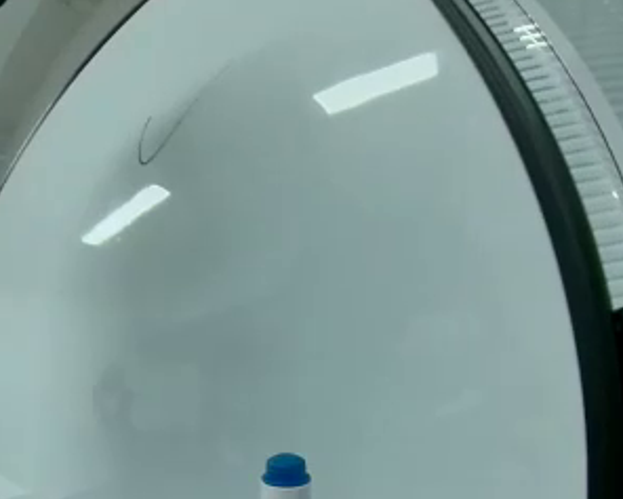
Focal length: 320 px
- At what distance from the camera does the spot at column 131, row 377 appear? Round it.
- ~23cm.
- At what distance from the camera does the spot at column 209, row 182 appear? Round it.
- ~24cm.
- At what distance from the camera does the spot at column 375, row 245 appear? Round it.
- ~17cm.
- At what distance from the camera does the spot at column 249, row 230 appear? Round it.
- ~21cm.
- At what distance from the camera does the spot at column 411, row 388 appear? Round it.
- ~14cm.
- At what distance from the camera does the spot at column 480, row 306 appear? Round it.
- ~13cm.
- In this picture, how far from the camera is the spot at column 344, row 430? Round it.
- ~14cm.
